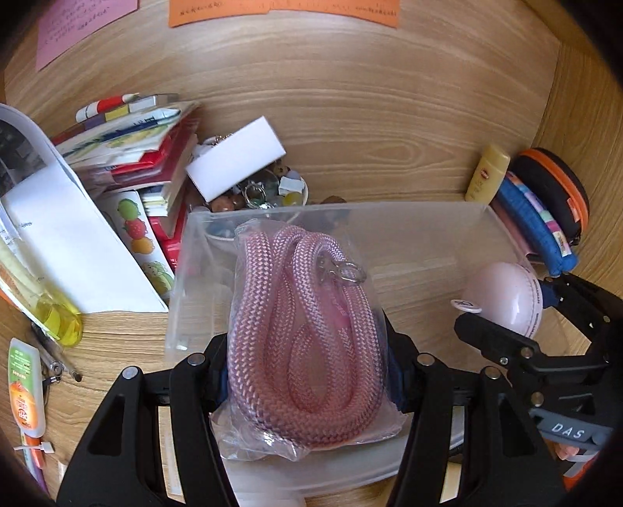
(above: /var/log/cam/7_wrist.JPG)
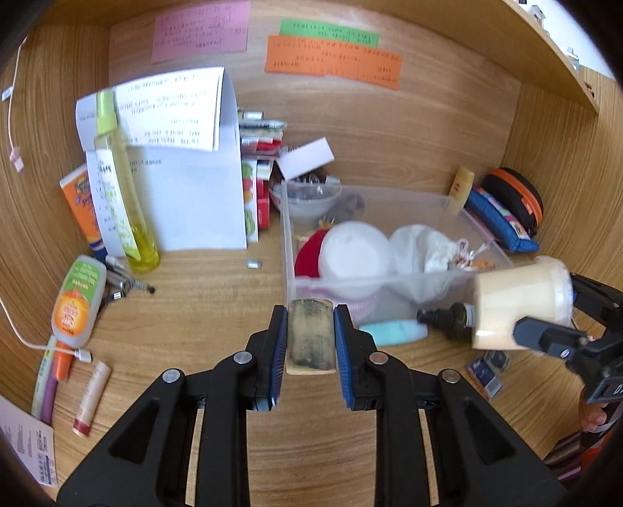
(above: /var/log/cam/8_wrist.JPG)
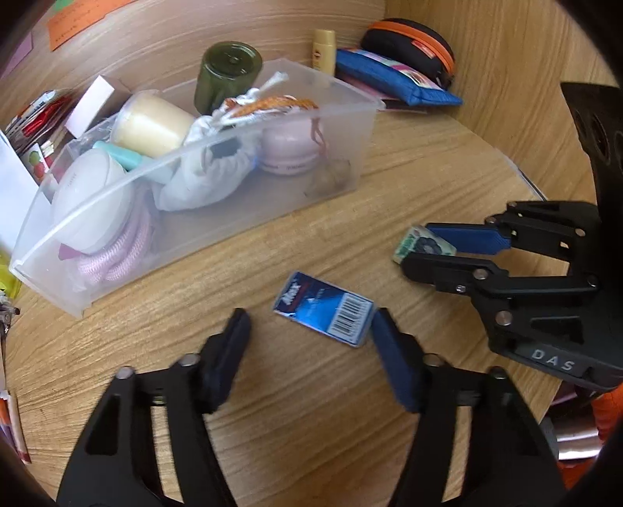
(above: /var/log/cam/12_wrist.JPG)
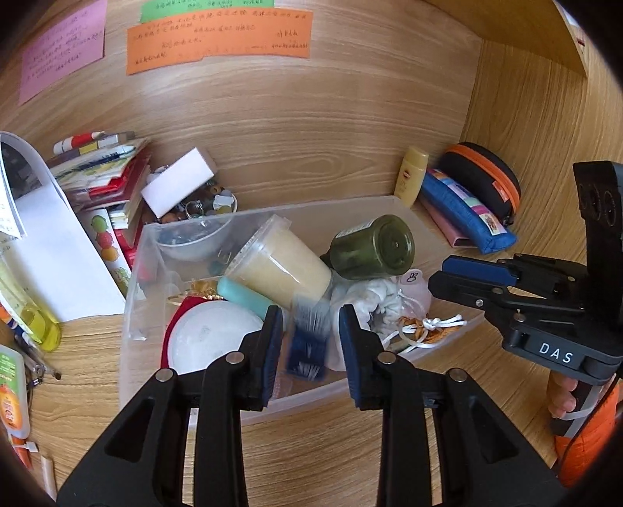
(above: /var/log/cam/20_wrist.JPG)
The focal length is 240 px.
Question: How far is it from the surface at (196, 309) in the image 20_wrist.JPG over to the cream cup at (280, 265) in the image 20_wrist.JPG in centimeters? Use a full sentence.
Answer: In the real scene, the surface at (196, 309) in the image 20_wrist.JPG and the cream cup at (280, 265) in the image 20_wrist.JPG are separated by 6.5 cm, point to point.

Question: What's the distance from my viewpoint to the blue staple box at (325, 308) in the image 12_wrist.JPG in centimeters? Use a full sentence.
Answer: The distance between the lens and the blue staple box at (325, 308) in the image 12_wrist.JPG is 12.4 cm.

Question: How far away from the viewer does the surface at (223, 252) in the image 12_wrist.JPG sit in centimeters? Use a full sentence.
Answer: The surface at (223, 252) in the image 12_wrist.JPG has a depth from the camera of 14.8 cm.

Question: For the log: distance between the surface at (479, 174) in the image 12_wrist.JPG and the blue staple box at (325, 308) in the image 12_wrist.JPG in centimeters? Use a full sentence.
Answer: A string stretched from the surface at (479, 174) in the image 12_wrist.JPG to the blue staple box at (325, 308) in the image 12_wrist.JPG would measure 22.7 cm.

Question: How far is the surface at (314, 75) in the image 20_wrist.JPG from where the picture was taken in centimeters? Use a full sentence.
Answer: The distance from the camera to the surface at (314, 75) in the image 20_wrist.JPG is 22.7 cm.

